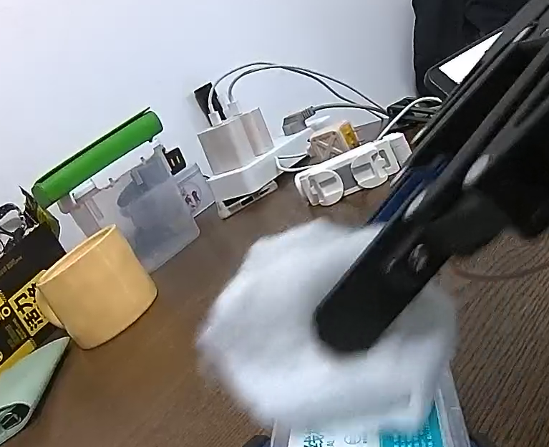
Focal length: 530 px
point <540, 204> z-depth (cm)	10.2
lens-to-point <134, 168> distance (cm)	57.8
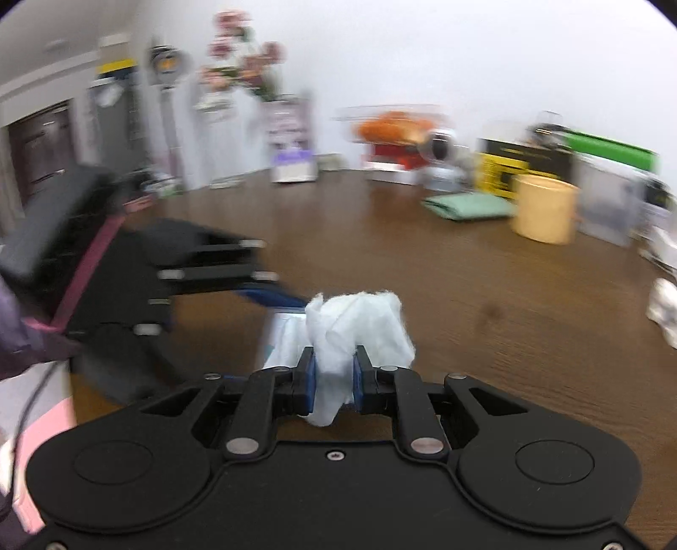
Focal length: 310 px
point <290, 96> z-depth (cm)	90.4
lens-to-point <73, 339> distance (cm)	13.4
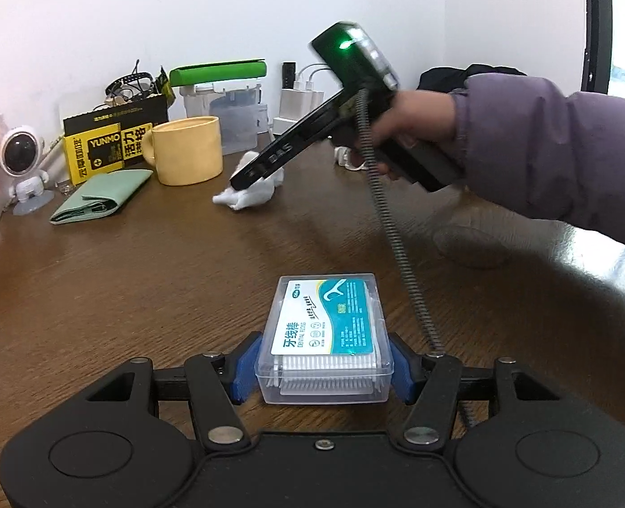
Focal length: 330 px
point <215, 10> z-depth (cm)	55.4
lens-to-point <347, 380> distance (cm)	12.4
